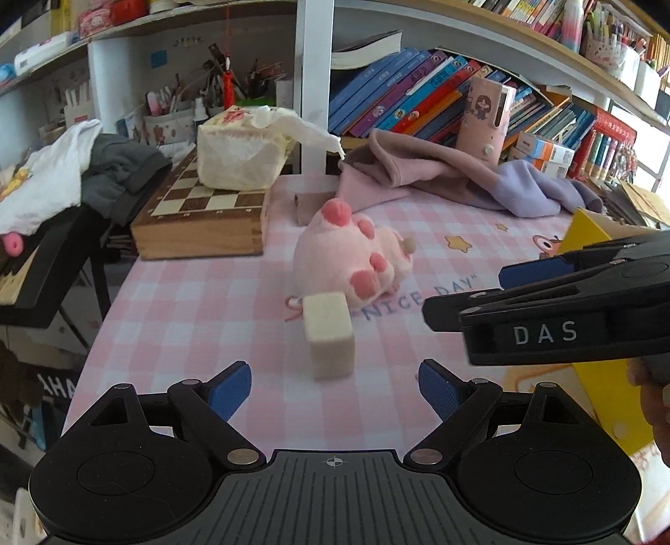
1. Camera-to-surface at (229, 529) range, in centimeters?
It's about 3.9 cm away.
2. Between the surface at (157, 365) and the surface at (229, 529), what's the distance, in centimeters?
The distance is about 22.1 cm.
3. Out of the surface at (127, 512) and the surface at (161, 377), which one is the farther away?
the surface at (161, 377)
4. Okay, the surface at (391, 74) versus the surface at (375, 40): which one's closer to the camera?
The surface at (375, 40) is nearer.
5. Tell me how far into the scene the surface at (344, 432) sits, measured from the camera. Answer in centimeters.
Around 19.6 cm.
